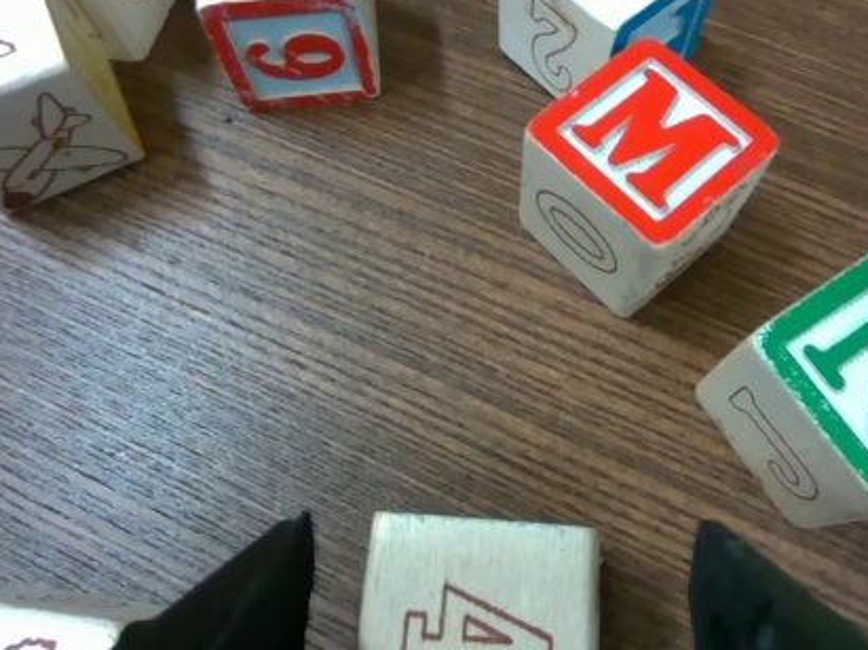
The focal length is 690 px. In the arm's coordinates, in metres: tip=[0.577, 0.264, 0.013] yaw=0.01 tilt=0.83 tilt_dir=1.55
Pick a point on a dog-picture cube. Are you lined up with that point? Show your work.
Dog-picture cube: pixel (3, 104)
Going straight down, the gripper lands at: (498, 553)
Gap right in the picture ~ -0.083 m
Gap up in the picture ~ 0.069 m
Picture right, in the arm's axes = (cos(yaw), sin(yaw)) = (cos(0.01), sin(0.01)) = (1.000, 0.010)
Picture up, in the arm's axes = (-sin(yaw), cos(yaw)) = (-0.010, 1.000)
Move = gap right * picture right + gap up * picture up = -0.083 * (1.000, 0.010) + 0.069 * (-0.010, 1.000) = (-0.084, 0.068) m
Target = tip + move = (0.577, 0.264) + (-0.084, 0.068) = (0.493, 0.332) m
Length of the move = sqrt((-0.084)**2 + 0.068**2) = 0.108 m
Lined up (within 0.02 m)? 0.108 >= 0.02, so no
